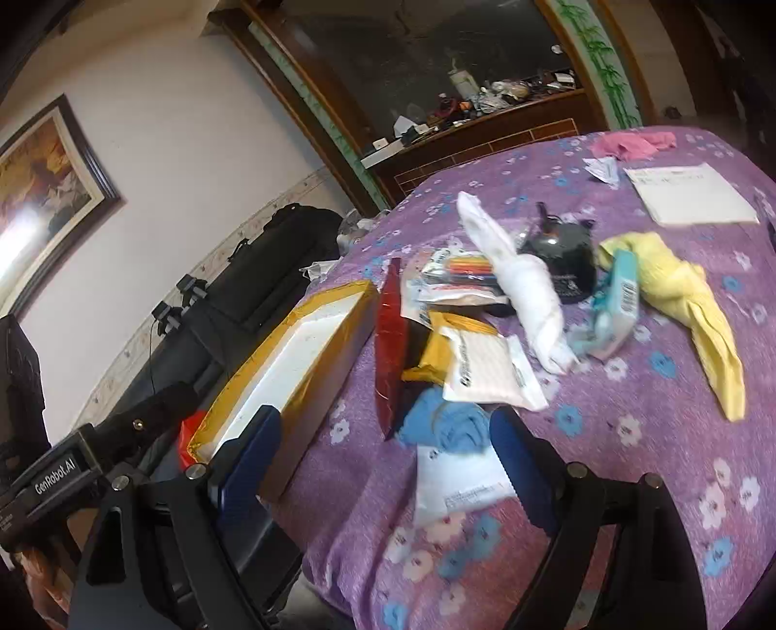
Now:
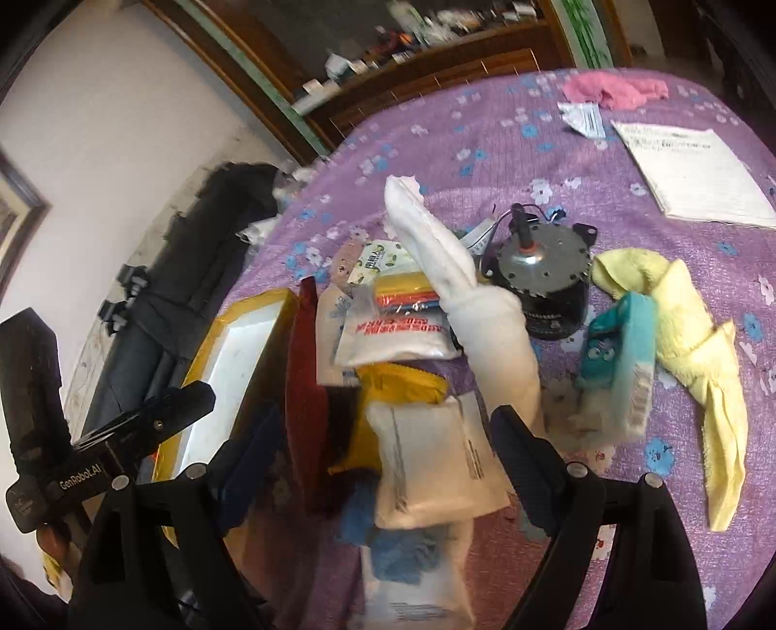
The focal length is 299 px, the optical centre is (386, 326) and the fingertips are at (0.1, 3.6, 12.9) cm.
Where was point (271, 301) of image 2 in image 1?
[351, 292]
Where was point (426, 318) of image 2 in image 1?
[482, 284]
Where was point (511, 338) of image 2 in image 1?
[541, 280]
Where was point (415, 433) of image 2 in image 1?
[476, 345]
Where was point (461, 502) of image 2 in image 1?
[511, 395]
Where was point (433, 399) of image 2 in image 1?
[488, 332]
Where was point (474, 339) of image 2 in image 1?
[515, 283]
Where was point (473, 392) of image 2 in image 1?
[515, 335]
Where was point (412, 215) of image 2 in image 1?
[475, 214]
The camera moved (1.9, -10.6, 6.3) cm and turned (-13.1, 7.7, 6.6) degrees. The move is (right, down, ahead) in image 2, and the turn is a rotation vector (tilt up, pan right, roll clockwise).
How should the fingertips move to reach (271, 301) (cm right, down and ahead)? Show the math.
In image 1: (351, 292)
Lens distortion: small
Without the rotation = (351, 292) rotated by (13.1, -7.7, -6.6) degrees = (298, 225)
Disparity in y = 225 − 301 = -76 px
Pixels from centre = 225 − 326 = -101 px
Depth = (focal length × move down − pixels from centre × move ahead) ÷ disparity = (299 × (-10.6) − (-101) × 6.3) ÷ (-76) = (-3169.4 − (-636.3)) ÷ (-76) = -2533.1 ÷ (-76) = 33.3 cm
Right of the camera ≈ -13.5 cm
Down from the camera ≈ -2.9 cm
Offset = (right, down, depth) − fingertips = (-13.5, -2.9, 33.3) − (0.1, 3.6, 12.9) = (-13.6, -6.5, 20.4) cm
Between the fingers? no
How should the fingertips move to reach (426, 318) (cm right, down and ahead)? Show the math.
In image 1: (482, 284)
Lens distortion: small
Without the rotation = (482, 284) rotated by (13.1, -7.7, -6.6) degrees = (434, 204)
Disparity in y = 204 − 318 = -114 px
Pixels from centre = 204 − 326 = -122 px
Depth = (focal length × move down − pixels from centre × move ahead) ÷ disparity = (299 × (-10.6) − (-122) × 6.3) ÷ (-114) = (-3169.4 − (-768.6)) ÷ (-114) = -2400.8 ÷ (-114) = 21.1 cm
Right of the camera = (x − centre x) × depth ÷ focal length = (426 − 386) × 21.1 ÷ 299 = 2.8 cm
Down from the camera = (y − centre y) × depth ÷ focal length = (318 − 326) × 21.1 ÷ 299 = -0.6 cm
Offset = (right, down, depth) − fingertips = (2.8, -0.6, 21.1) − (0.1, 3.6, 12.9) = (2.7, -4.2, 8.2) cm
Between the fingers? no
